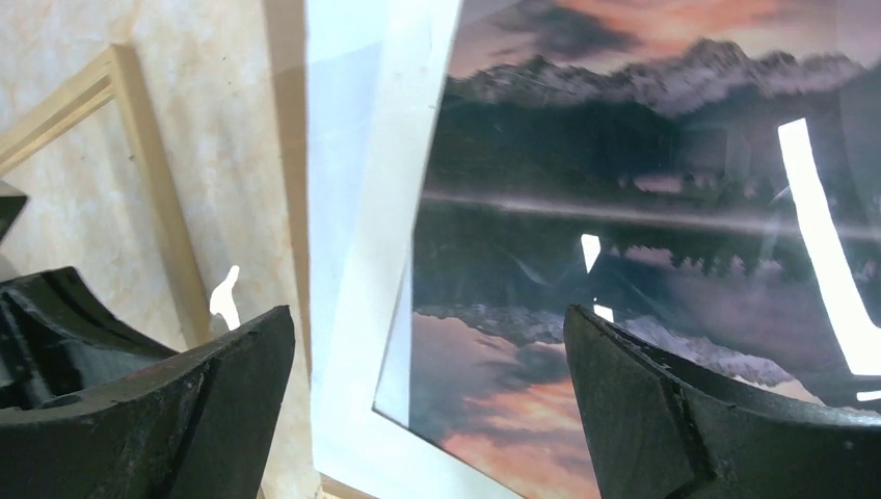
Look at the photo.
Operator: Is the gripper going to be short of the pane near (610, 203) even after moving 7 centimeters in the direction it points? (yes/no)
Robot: No.
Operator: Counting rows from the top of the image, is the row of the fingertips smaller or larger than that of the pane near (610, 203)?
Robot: Larger.
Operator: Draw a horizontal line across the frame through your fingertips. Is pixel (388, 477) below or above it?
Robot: Below.
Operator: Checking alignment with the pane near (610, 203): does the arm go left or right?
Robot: Right.
